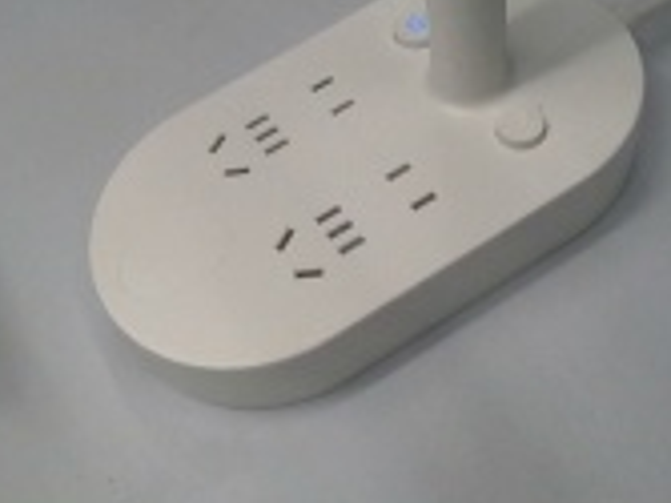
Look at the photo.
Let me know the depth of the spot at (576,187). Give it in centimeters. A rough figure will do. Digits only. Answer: 25
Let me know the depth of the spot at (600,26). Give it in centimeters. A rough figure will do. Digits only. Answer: 27
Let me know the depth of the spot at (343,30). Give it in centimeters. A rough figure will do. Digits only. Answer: 29
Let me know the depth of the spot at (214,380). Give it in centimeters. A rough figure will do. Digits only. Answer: 24
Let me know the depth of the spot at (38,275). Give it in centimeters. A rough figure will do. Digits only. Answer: 30
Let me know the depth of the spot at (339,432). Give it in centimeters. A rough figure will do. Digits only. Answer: 25
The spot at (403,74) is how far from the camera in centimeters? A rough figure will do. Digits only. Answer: 27
